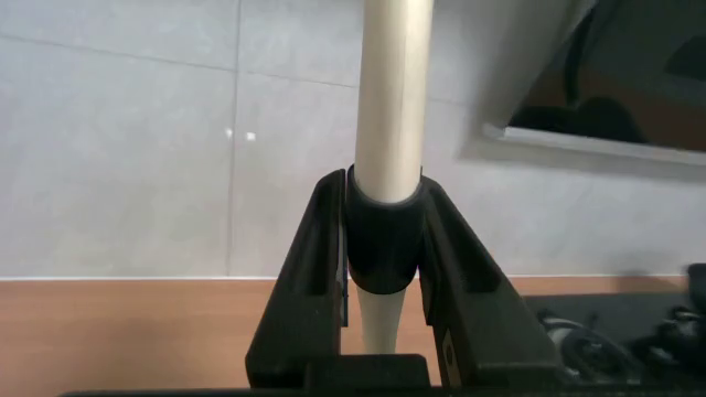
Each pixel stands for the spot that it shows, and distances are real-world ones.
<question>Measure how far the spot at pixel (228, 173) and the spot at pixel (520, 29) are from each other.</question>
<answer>561 millimeters</answer>
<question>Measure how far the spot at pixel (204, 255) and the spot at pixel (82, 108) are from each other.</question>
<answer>318 millimeters</answer>
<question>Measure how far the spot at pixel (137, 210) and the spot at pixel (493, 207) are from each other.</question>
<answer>727 millimeters</answer>
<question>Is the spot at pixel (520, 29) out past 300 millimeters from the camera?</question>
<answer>yes</answer>
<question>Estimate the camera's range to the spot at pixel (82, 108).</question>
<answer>520 millimeters</answer>
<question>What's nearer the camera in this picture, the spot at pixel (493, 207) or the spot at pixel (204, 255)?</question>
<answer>the spot at pixel (204, 255)</answer>
